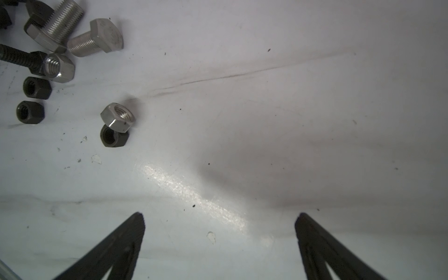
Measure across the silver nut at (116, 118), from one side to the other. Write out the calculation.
Actual span ≈ 2.3 cm
Edge pixels: (109, 127), (125, 107)
Span in pixels = sqrt((125 - 109)^2 + (127 - 107)^2) = 26 px
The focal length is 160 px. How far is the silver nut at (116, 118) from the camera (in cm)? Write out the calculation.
Depth = focal length * actual span / span in pixels = 160 * 2.3 / 26 = 14.2 cm
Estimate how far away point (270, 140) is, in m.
0.128
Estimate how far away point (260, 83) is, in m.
0.128
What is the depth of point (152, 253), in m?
0.154
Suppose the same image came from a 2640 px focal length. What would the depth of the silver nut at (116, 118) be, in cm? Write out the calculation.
Depth = focal length * actual span / span in pixels = 2640 * 2.3 / 26 = 233.5 cm
